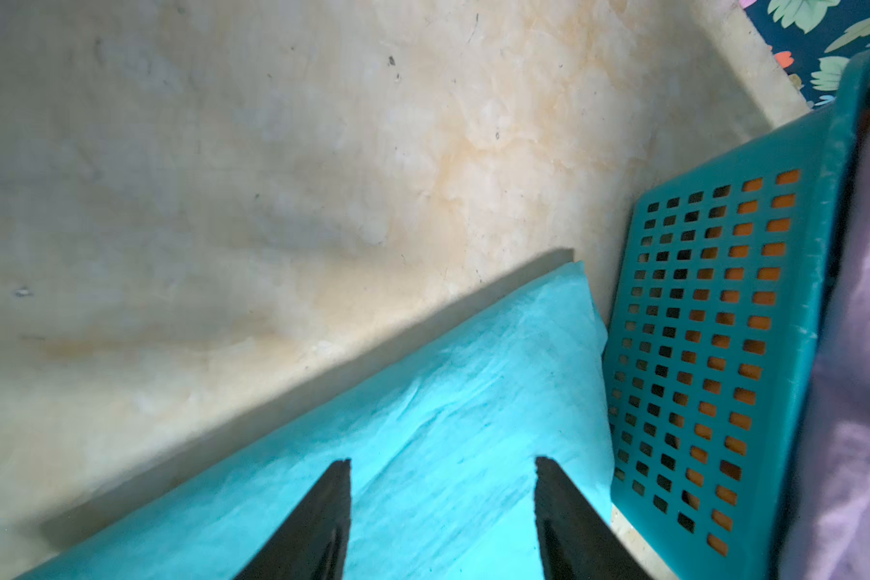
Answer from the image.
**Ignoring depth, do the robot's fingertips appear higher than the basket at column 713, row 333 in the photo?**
no

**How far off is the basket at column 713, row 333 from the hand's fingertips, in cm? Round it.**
15 cm

